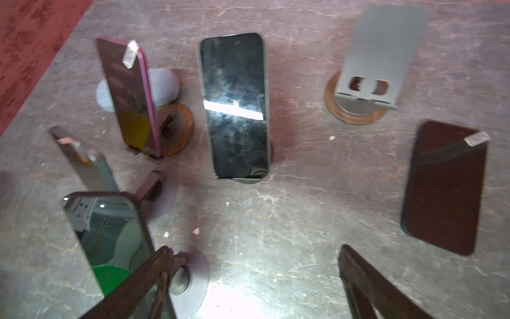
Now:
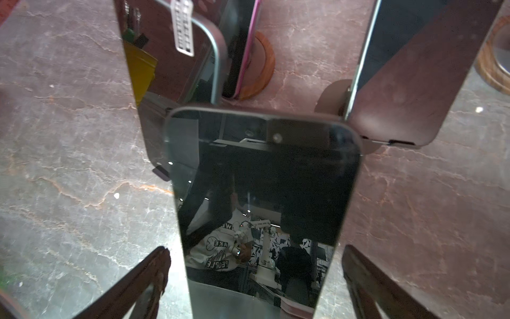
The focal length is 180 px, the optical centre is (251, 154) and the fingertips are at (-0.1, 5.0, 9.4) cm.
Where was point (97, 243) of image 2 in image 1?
[72, 279]
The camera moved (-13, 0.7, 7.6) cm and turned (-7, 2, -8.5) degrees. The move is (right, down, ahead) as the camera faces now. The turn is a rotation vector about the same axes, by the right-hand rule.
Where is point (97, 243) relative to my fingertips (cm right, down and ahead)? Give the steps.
Match in image 1: (72, 279)
Lens distortion: small
Corrected for the turn = (72, 279) rotated by (7, -2, 8.5) degrees = (57, 226)
Parallax in x = 57 - 97 = -40 px
Pixels from centre = 57 - 251 = -194 px
Depth = (focal length × move right - pixels from centre × move ahead) / parallax = (180 × (-13) - (-194) × 7.6) / (-40) = (-2340 - (-1474.4)) / (-40) = -865.6 / (-40) = 21.6 cm
Right of the camera ≈ -18.6 cm
Down from the camera ≈ 10.0 cm
From the fingertips = (right, down, depth) - fingertips = (-18.6, 10.0, 21.6) - (-0.1, 5.0, 9.4) = (-18.5, 5.0, 12.2) cm
Between the fingers? no
